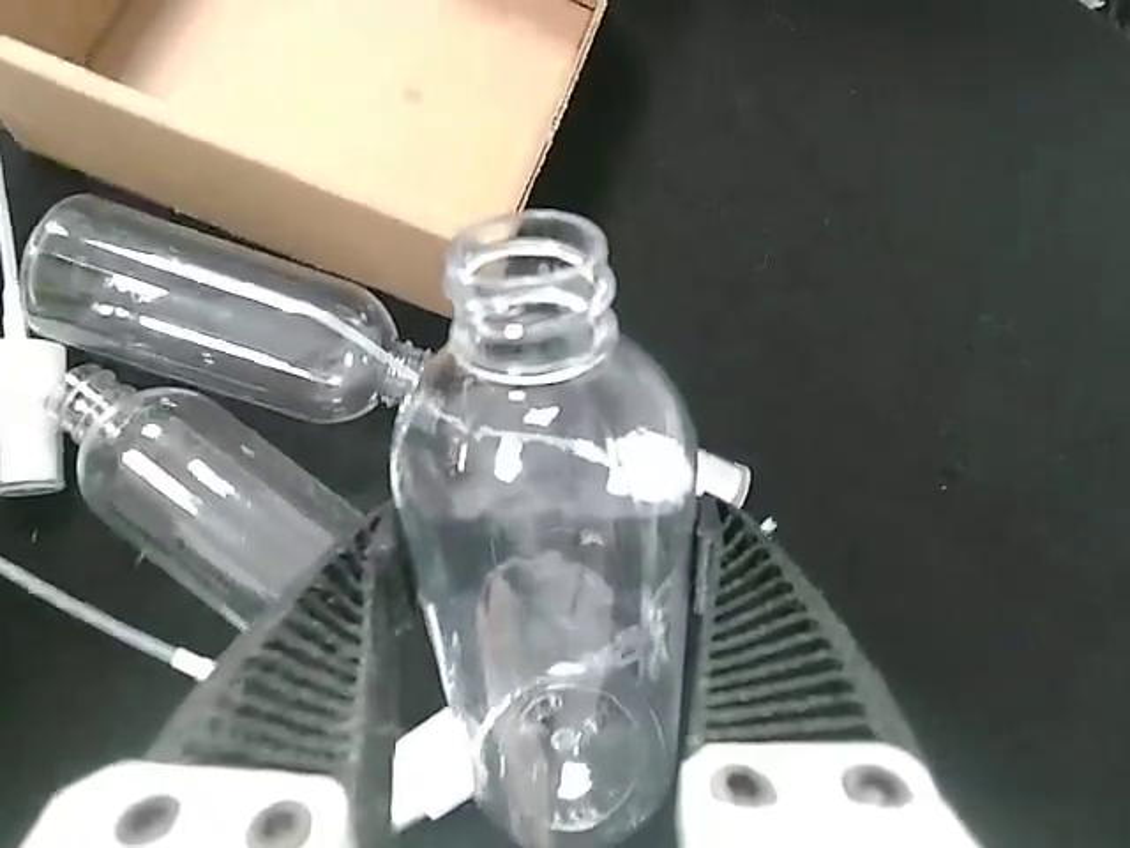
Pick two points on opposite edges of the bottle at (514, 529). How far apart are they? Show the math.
Real size ≈ 4.3 cm
Opposite edges: (405, 529), (693, 529)
Apparent size = 693 - 405 = 288 px
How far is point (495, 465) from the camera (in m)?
0.109
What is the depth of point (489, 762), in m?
0.133
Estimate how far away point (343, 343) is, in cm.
23.3
